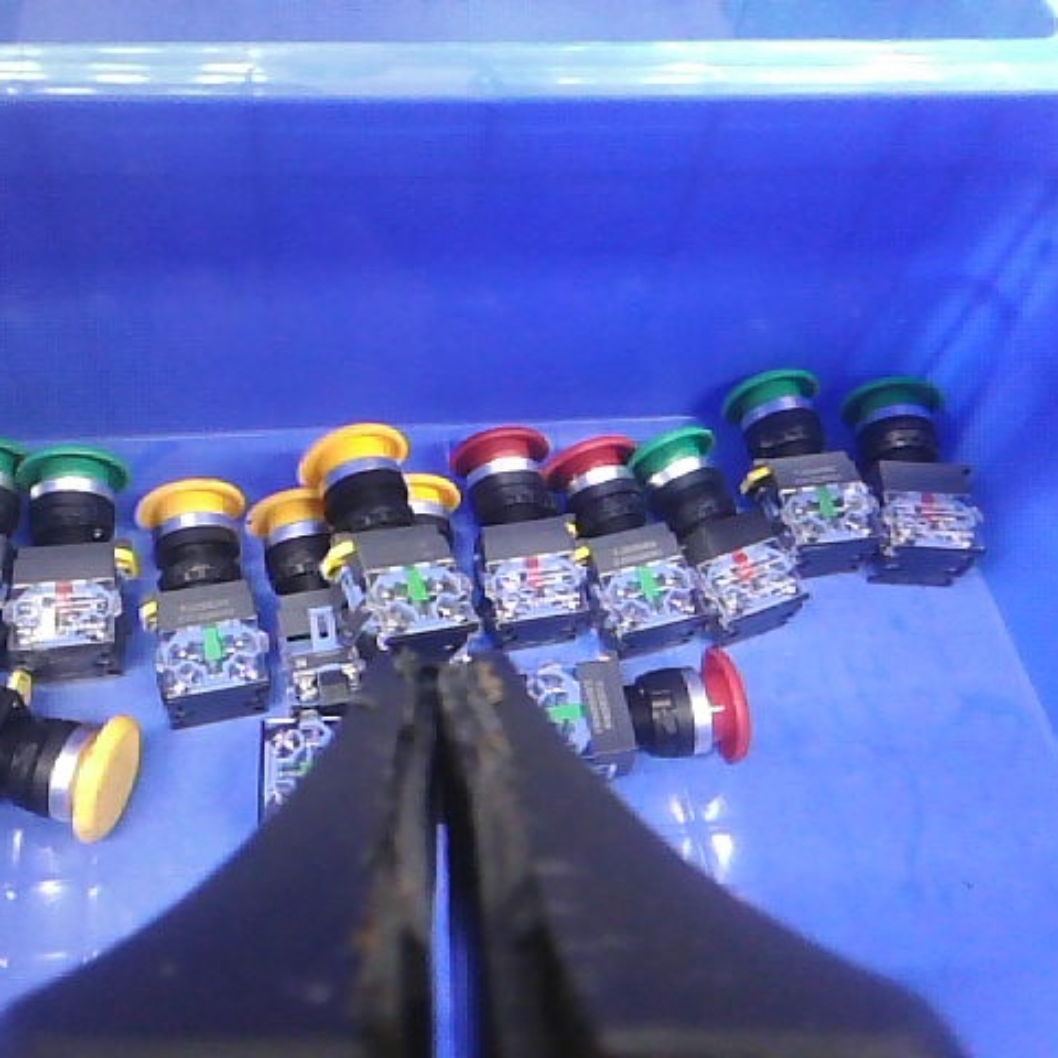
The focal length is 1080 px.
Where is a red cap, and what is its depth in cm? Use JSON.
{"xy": [724, 682], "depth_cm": 35.6}
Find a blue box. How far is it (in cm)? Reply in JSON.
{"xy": [175, 276], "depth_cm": 35.3}
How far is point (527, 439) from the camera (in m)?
0.399
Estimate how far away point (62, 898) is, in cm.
32.9
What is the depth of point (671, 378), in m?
0.427
